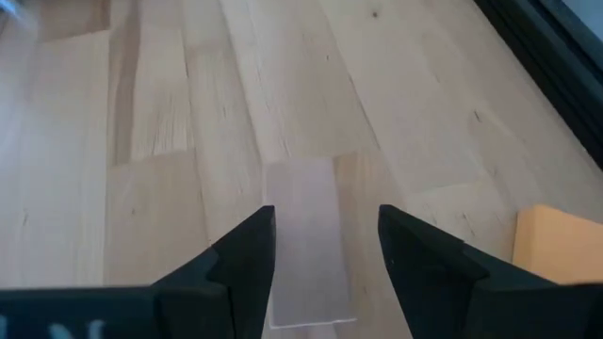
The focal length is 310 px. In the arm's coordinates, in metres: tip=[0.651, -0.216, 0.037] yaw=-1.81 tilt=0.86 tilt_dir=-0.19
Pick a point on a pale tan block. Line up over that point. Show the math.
Pale tan block: pixel (306, 239)
Where the gripper would land: (328, 245)
Error right in the image ≈ -0.010 m
Error up in the image ≈ 0.003 m
Image right, in the arm's axes = (cos(yaw), sin(yaw)) = (cos(-1.81), sin(-1.81)) = (-0.237, -0.972)
Image up, in the arm's axes = (-sin(yaw), cos(yaw)) = (0.972, -0.237)
Move = error right × image right + error up × image up = -0.010 × (-0.237, -0.972) + 0.003 × (0.972, -0.237) = (0.005, 0.009) m
New position = tip + move = (0.651, -0.216) + (0.005, 0.009) = (0.656, -0.207) m
Distance to move = √(0.005² + 0.009²) = 0.010 m
Lined up already (within 0.02 m)? 0.010 < 0.02, so yes
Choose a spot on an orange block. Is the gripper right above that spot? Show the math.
Orange block: pixel (556, 250)
Where the gripper would land: (328, 245)
Error right in the image ≈ 0.090 m
Error up in the image ≈ -0.006 m
Image right, in the arm's axes = (cos(yaw), sin(yaw)) = (cos(-1.81), sin(-1.81)) = (-0.237, -0.972)
Image up, in the arm's axes = (-sin(yaw), cos(yaw)) = (0.972, -0.237)
Move = error right × image right + error up × image up = 0.090 × (-0.237, -0.972) + (-0.006) × (0.972, -0.237) = (-0.027, -0.086) m
New position = tip + move = (0.651, -0.216) + (-0.027, -0.086) = (0.624, -0.302) m
Distance to move = √((-0.027)² + (-0.086)²) = 0.090 m
Lined up (within 0.02 m)? 0.090 ≥ 0.02, so no
